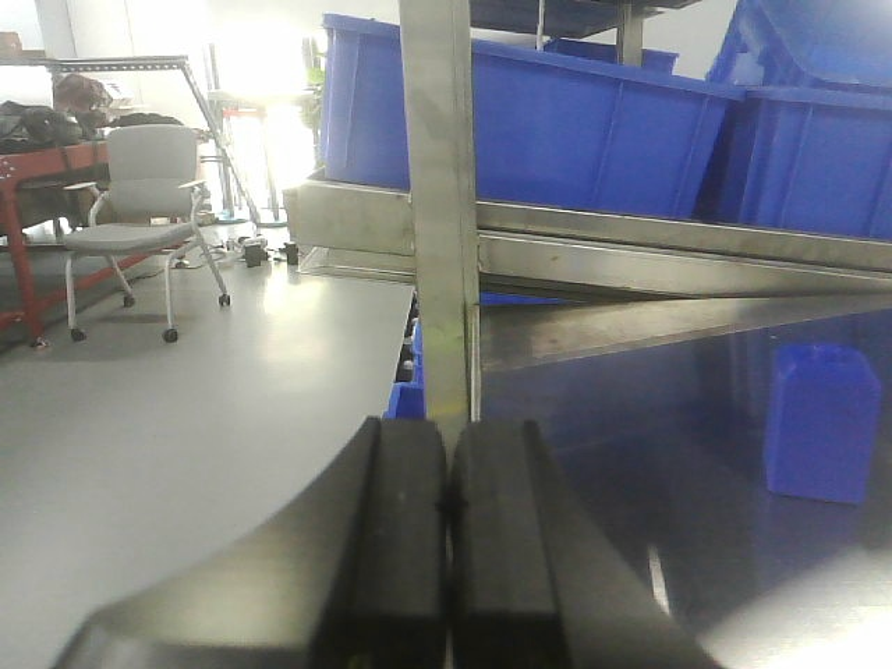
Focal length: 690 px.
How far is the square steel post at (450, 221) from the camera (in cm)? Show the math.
Actual span: about 6.2 cm
Opposite edges: (412, 223), (475, 220)
Span in pixels = sqrt((475 - 412)^2 + (223 - 220)^2) = 63 px
Distance = focal length * actual span / span in pixels = 690 * 6.2 / 63 = 67.9 cm
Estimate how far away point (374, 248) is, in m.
0.73
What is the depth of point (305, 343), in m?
2.60
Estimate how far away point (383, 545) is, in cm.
8.4
